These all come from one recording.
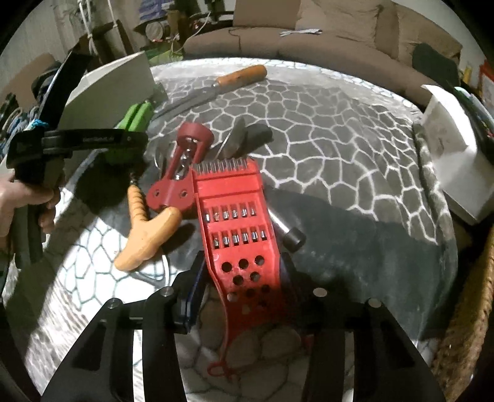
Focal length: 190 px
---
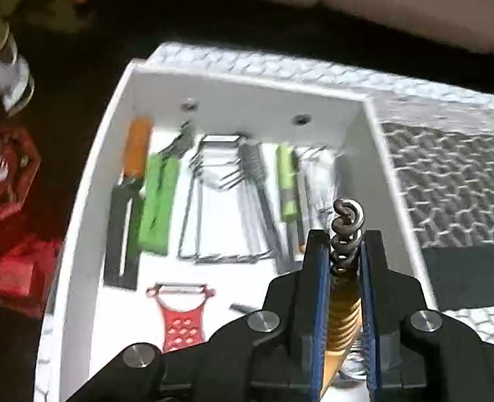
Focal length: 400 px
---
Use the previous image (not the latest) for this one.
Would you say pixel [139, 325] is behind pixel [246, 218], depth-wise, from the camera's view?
no
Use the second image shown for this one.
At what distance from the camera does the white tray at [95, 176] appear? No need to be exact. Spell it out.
thirty-eight centimetres
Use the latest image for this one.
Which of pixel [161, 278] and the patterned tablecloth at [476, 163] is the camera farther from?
the patterned tablecloth at [476, 163]
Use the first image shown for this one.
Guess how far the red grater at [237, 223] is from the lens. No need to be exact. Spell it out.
thirteen centimetres
